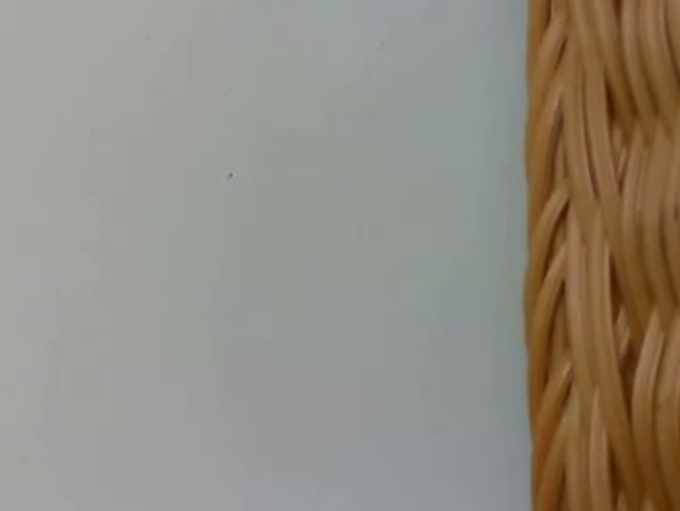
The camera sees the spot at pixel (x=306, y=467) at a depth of 28.7cm.
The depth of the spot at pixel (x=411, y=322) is 30.3cm.
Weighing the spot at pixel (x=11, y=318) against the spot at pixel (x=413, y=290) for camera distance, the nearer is the spot at pixel (x=11, y=318).
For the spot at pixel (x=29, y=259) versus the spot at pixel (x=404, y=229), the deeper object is the spot at pixel (x=404, y=229).
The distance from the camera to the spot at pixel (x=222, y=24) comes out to 28.1cm.
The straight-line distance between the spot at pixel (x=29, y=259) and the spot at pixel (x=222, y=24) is 7.7cm.
